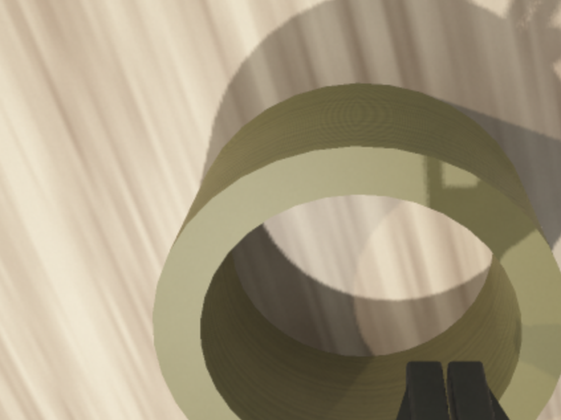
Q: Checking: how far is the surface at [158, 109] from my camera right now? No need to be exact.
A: roughly 22 centimetres
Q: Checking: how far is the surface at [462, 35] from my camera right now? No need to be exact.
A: roughly 21 centimetres
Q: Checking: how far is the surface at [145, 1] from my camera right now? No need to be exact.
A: roughly 21 centimetres
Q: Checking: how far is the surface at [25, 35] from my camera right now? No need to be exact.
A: roughly 22 centimetres
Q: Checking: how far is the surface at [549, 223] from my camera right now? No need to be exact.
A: roughly 23 centimetres
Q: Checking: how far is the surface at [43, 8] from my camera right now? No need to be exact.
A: roughly 22 centimetres
